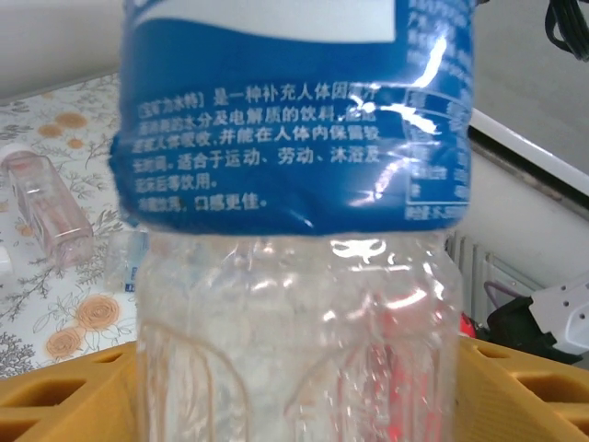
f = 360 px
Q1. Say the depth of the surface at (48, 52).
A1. It's about 23.5 inches away.

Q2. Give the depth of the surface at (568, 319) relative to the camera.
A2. Its depth is about 14.7 inches.

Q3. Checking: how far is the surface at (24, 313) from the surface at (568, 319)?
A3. Best guess: 21.5 inches.

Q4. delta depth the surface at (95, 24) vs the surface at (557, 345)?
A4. Around 10.7 inches, I think.

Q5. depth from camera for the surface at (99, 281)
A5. It's 15.6 inches away.

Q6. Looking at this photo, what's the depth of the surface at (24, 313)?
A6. 13.7 inches, roughly.

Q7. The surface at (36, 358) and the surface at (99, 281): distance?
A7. Approximately 3.7 inches.

